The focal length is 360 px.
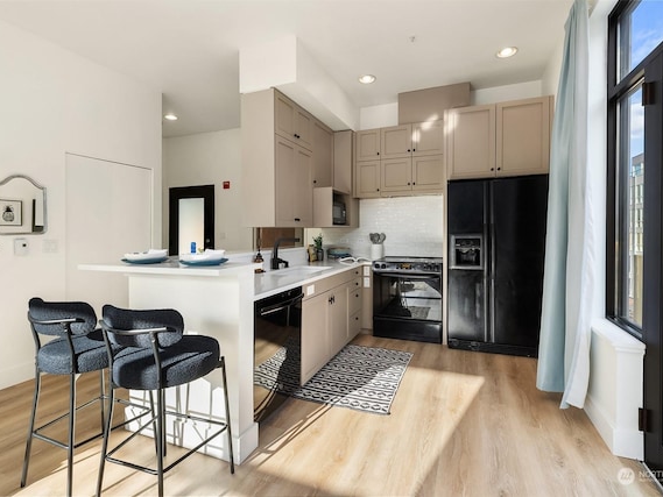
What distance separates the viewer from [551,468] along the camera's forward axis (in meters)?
1.80

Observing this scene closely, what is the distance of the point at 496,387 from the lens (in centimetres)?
279

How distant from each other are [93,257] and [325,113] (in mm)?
2777

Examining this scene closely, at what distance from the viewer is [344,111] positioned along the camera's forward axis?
4.17 metres

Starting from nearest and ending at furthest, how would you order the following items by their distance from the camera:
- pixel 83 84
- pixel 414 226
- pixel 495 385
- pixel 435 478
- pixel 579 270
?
pixel 435 478 → pixel 579 270 → pixel 495 385 → pixel 83 84 → pixel 414 226

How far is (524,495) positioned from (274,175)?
110 inches

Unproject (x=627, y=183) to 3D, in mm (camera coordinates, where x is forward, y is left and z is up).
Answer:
(2148, -1780, 393)

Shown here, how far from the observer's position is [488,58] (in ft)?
11.3

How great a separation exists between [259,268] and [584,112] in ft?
8.65

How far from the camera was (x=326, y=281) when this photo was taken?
314 centimetres

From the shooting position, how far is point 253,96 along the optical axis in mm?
3247

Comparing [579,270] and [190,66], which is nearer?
[579,270]

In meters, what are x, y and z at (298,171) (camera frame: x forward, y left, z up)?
(3.67, 0.34, 0.79)

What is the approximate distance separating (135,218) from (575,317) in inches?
161

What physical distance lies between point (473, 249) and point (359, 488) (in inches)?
102

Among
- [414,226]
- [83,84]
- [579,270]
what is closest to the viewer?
[579,270]

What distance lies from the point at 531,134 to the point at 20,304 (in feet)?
15.7

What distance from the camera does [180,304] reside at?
200 centimetres

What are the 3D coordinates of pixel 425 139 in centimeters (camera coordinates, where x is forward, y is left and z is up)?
(417, -110, 128)

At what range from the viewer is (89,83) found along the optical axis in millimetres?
3363

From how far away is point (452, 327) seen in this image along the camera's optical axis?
370 cm

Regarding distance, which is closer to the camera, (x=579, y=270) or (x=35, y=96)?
(x=579, y=270)
